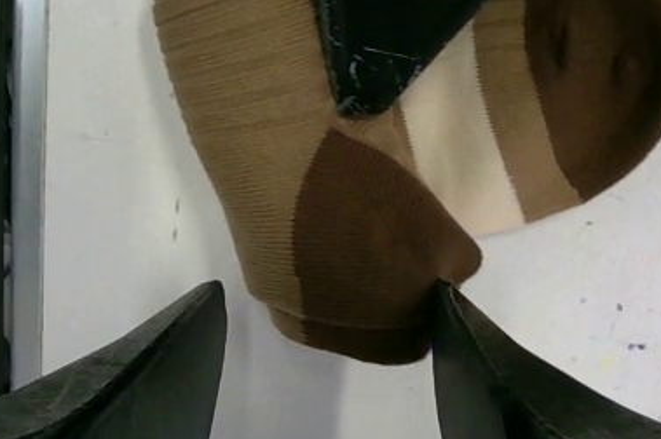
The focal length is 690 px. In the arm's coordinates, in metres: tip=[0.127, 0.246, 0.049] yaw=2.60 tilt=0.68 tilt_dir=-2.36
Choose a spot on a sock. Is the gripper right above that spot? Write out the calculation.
Sock: at (551, 96)
Where the gripper would land: (324, 295)
Error right in the picture ≈ 0.068 m
Error up in the picture ≈ 0.041 m
Picture right, in the arm's axes = (cos(yaw), sin(yaw)) = (cos(2.60), sin(2.60)) = (-0.857, 0.516)
Picture up, in the arm's axes = (-sin(yaw), cos(yaw)) = (-0.516, -0.857)
Move = error right × picture right + error up × picture up = 0.068 × (-0.857, 0.516) + 0.041 × (-0.516, -0.857) = (-0.079, 0.000) m
New position = tip + move = (0.127, 0.246) + (-0.079, 0.000) = (0.048, 0.246) m
Distance to move = √((-0.079)² + 0.000²) = 0.079 m
Lined up (within 0.02 m)? 0.079 ≥ 0.02, so no
